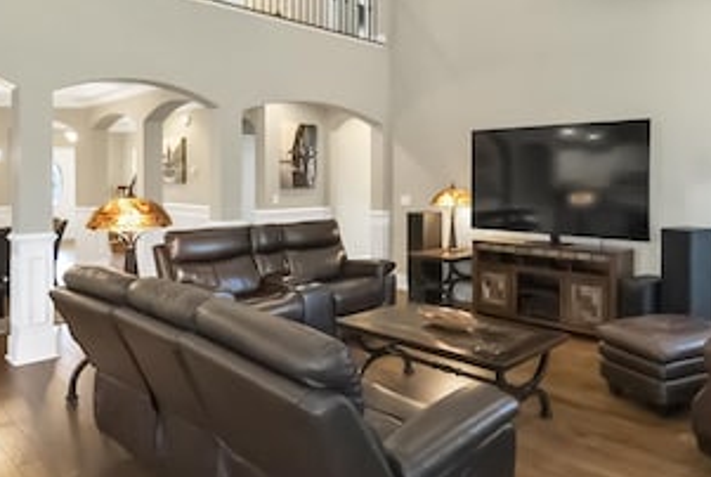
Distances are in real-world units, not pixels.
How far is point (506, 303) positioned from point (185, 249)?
296 cm

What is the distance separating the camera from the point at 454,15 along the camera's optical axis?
643 cm

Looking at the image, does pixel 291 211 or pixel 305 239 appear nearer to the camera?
pixel 305 239

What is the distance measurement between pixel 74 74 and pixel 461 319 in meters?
3.51

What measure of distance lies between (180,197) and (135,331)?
6.99 metres

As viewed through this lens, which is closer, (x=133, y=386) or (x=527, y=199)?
(x=133, y=386)

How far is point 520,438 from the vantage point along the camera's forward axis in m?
3.33

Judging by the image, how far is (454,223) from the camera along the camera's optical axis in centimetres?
661

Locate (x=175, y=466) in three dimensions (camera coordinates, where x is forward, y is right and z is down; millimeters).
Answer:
(2759, -722, 919)

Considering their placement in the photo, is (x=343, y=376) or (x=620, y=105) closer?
(x=343, y=376)

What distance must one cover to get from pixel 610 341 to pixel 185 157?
7.11 m

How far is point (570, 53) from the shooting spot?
217 inches

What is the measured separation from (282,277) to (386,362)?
52.3 inches

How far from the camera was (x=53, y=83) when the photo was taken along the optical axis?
4739mm

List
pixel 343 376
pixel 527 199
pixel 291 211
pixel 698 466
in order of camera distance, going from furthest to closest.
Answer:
pixel 291 211 → pixel 527 199 → pixel 698 466 → pixel 343 376

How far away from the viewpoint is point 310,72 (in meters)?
6.37

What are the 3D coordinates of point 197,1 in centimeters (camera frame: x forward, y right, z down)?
(543, -141, -219)

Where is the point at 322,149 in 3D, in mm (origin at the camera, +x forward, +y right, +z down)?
(8652, -429, -1328)

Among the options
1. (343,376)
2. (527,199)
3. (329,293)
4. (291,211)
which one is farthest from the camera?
(291,211)

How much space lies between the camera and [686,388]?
3446 millimetres

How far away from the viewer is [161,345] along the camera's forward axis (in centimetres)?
241

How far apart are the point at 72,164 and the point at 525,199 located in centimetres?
847

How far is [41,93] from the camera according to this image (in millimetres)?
4673
